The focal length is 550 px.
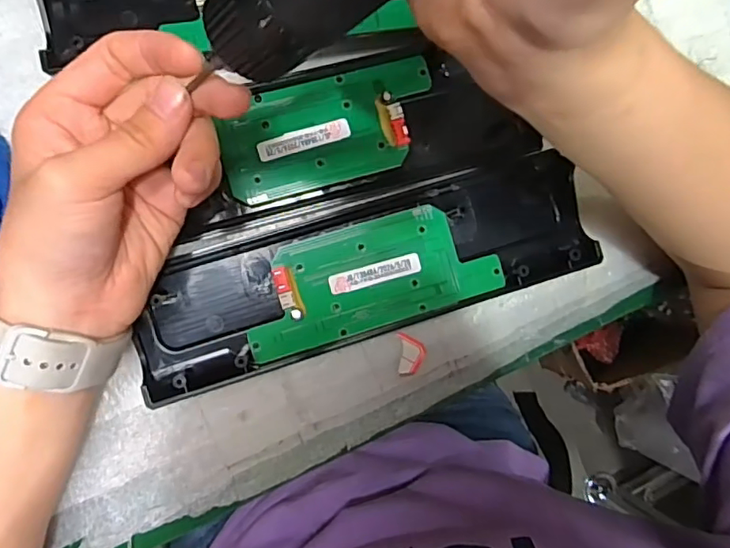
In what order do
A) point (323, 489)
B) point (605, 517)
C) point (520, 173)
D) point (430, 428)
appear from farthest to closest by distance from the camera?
point (430, 428) > point (323, 489) > point (520, 173) > point (605, 517)

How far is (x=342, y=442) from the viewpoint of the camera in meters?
0.301

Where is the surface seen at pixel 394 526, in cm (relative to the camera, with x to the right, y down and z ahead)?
(1.8, 15.4, 33.4)

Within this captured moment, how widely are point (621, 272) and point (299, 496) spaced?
26.9cm

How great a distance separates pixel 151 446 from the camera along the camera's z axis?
277 millimetres

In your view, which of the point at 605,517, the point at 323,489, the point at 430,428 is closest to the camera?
the point at 605,517

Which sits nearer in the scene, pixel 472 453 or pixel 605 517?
pixel 605 517

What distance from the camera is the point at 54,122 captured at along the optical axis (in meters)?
0.211

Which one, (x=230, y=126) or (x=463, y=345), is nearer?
(x=230, y=126)

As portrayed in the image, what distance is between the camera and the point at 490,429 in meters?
0.480

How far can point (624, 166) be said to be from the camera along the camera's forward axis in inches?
7.88

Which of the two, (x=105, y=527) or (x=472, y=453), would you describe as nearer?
(x=105, y=527)

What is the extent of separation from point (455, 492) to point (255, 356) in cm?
16.0

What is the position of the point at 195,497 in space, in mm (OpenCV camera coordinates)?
(-89, 118, 287)

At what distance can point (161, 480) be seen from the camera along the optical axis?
0.287m

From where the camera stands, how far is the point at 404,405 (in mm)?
306

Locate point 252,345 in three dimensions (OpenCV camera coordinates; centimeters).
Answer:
(-5.8, 3.7, 28.0)

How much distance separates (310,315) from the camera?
0.284m

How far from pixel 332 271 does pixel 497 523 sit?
6.40 inches

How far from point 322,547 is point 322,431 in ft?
0.285

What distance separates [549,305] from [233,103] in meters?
0.208

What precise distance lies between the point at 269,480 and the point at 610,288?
22.3 cm

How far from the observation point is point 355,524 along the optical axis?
1.125 feet
